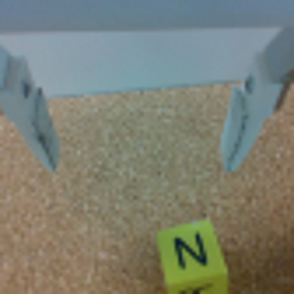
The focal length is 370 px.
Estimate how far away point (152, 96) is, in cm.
37.4
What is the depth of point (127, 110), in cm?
36.3
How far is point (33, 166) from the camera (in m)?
0.326
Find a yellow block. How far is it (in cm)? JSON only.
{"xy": [190, 260], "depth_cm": 20.6}
